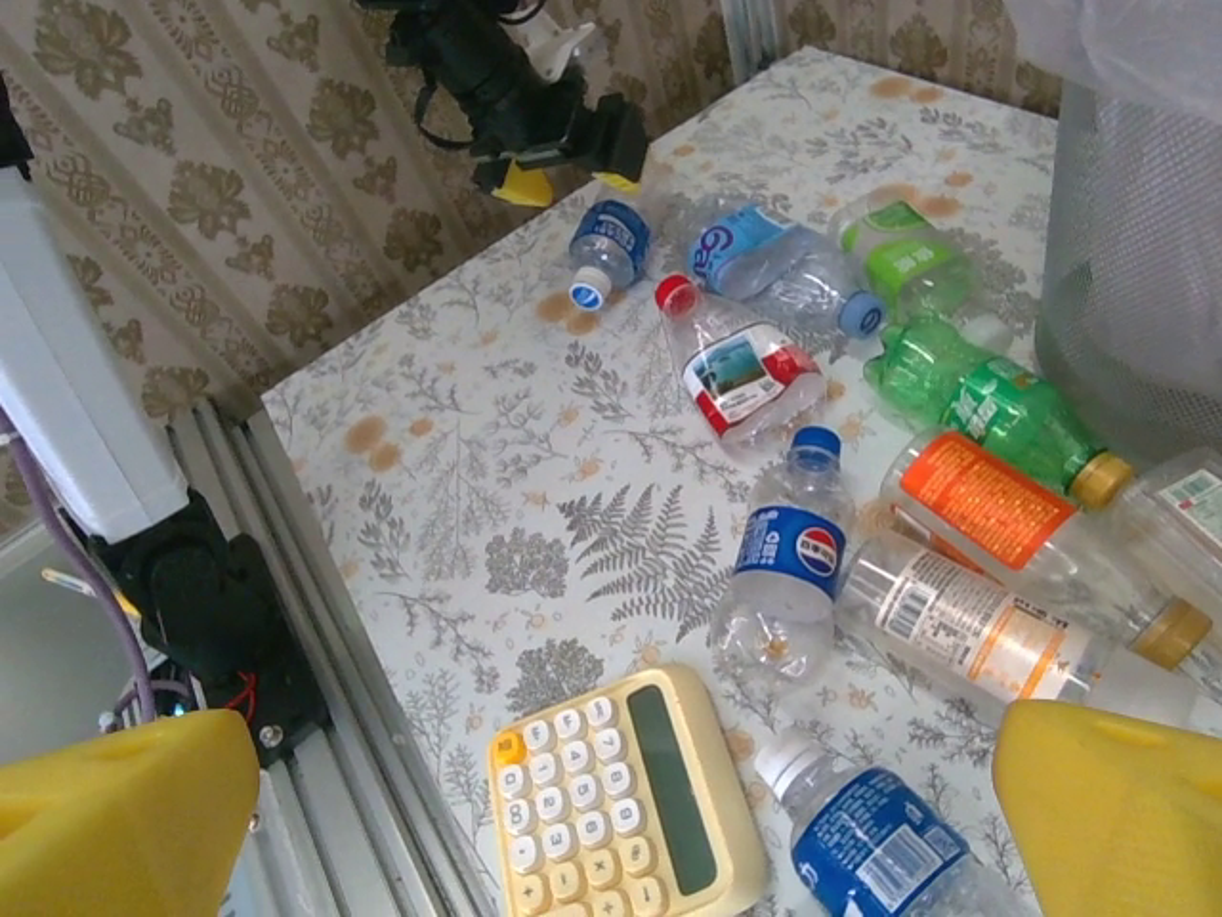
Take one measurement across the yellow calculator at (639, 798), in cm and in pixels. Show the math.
Real size ≈ 13.2 cm
Opposite edges: (494, 817), (740, 785)
Apparent size = √((740 − 494)² + (817 − 785)²) = 248 px
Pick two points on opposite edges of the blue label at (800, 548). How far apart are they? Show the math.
Real size ≈ 5.2 cm
Opposite edges: (745, 534), (840, 559)
Apparent size = √((840 − 745)² + (559 − 534)²) = 98 px
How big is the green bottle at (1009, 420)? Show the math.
Real size ≈ 15.4 cm
Opposite edges: (885, 347), (1122, 486)
Apparent size = √((1122 − 885)² + (486 − 347)²) = 275 px
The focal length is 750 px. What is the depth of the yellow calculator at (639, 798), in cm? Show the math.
Depth = focal length × real size / apparent size = 750 × 13.2 / 248 = 39.9 cm
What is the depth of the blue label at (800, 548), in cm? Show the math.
Depth = focal length × real size / apparent size = 750 × 5.2 / 98 = 39.8 cm
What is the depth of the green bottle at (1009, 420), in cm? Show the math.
Depth = focal length × real size / apparent size = 750 × 15.4 / 275 = 42.0 cm
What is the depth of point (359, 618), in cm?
52.8
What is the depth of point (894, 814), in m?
0.306
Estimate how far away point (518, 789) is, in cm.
39.3
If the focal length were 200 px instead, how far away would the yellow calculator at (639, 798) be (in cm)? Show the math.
Depth = focal length × real size / apparent size = 200 × 13.2 / 248 = 10.6 cm
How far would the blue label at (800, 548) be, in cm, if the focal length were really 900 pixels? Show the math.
Depth = focal length × real size / apparent size = 900 × 5.2 / 98 = 47.8 cm
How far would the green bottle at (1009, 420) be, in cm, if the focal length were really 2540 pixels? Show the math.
Depth = focal length × real size / apparent size = 2540 × 15.4 / 275 = 142.2 cm
